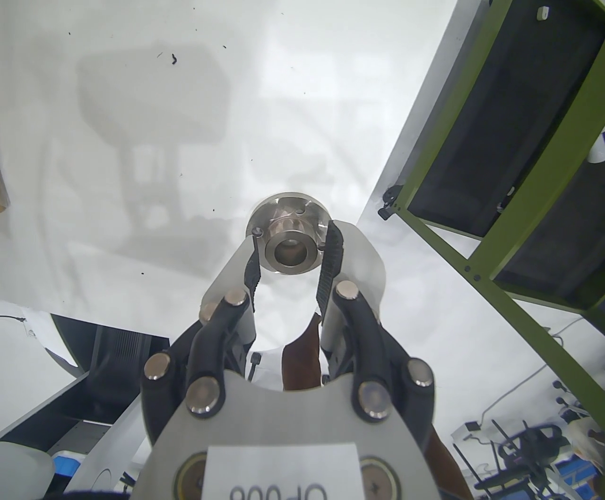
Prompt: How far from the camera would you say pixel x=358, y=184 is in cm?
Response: ~13.2 cm.

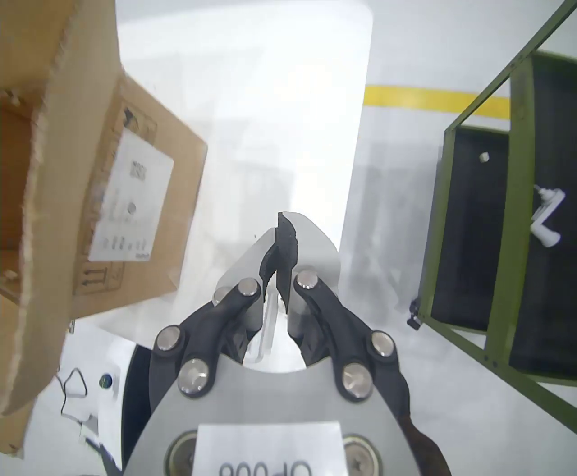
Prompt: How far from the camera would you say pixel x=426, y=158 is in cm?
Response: ~83.2 cm.

